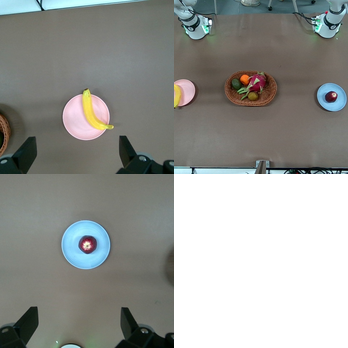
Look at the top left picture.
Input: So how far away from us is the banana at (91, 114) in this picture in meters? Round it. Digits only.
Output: 0.59
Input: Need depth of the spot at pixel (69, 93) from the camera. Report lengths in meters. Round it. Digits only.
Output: 0.62
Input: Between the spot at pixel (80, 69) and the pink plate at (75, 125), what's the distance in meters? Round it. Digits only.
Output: 0.24
